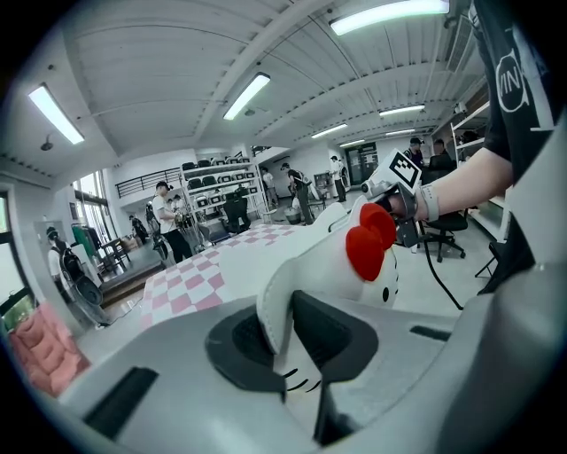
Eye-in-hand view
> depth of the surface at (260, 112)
Depth: 267.0 cm.
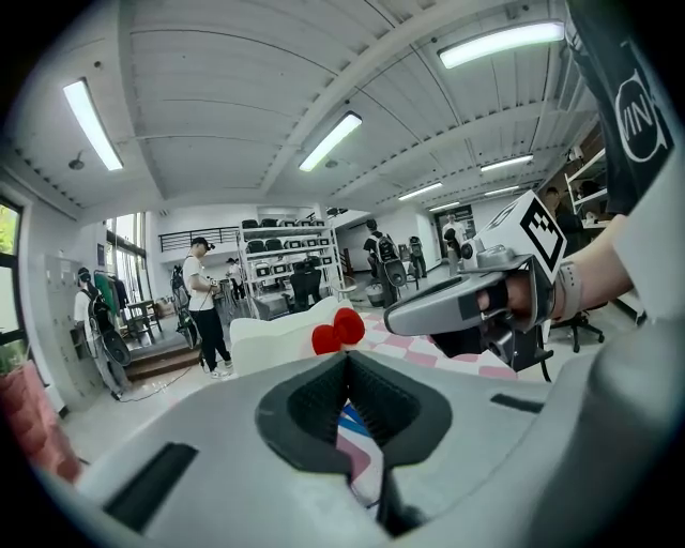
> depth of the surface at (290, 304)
Depth: 256.9 cm.
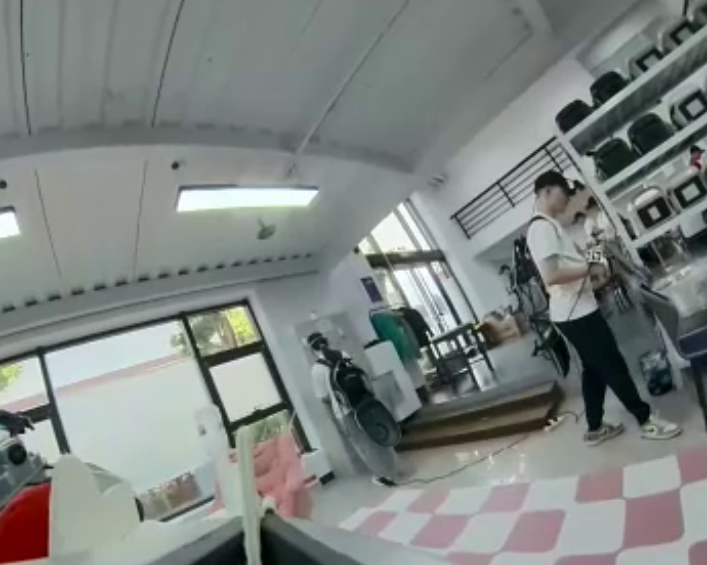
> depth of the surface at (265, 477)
Depth: 187.0 cm.
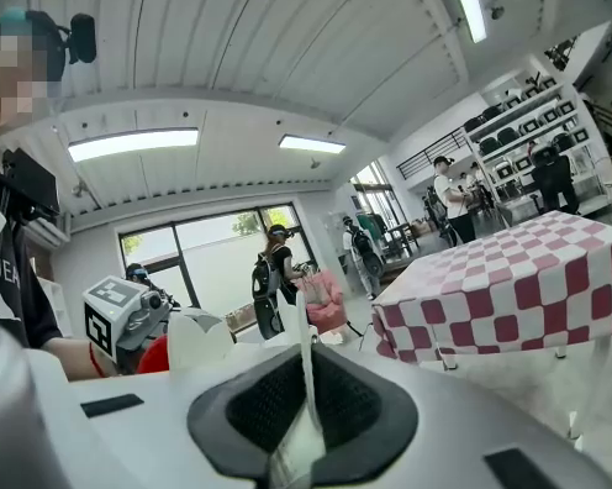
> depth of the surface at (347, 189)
Depth: 559.1 cm.
